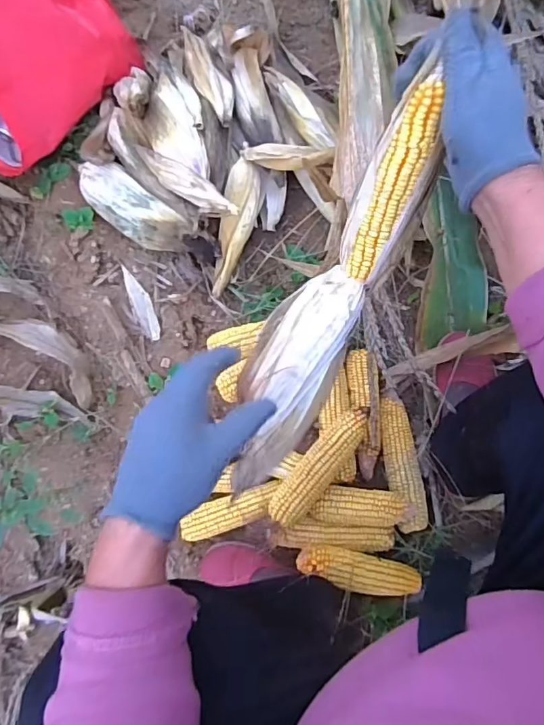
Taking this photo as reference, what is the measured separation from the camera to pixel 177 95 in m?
0.75

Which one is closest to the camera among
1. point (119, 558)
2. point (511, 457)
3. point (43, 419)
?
point (119, 558)

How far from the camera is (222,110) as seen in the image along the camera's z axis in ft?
2.43

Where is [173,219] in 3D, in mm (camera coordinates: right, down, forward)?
(-142, -217, 751)

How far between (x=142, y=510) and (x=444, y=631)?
218 mm

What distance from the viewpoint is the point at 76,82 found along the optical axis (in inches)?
29.84

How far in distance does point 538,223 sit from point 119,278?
668 millimetres

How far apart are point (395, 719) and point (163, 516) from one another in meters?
0.18

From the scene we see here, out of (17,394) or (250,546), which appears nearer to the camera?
(250,546)

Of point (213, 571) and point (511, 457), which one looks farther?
point (213, 571)

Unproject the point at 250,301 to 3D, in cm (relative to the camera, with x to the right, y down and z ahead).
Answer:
(-2.8, -10.1, 80.1)

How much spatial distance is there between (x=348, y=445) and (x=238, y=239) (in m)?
0.35

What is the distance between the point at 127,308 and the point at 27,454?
11.20 inches

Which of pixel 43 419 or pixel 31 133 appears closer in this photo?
pixel 31 133

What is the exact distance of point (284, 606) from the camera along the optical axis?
603 millimetres

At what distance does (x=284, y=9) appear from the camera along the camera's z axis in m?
0.82

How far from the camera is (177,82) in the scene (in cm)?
76.6

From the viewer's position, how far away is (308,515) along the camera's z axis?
0.72 meters

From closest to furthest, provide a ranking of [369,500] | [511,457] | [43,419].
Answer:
[511,457] < [369,500] < [43,419]

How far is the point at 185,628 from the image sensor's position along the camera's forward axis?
0.37 metres

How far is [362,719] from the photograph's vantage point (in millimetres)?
306

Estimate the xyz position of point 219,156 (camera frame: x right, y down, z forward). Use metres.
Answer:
(-0.077, -0.324, 0.770)

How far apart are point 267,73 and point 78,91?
0.956ft
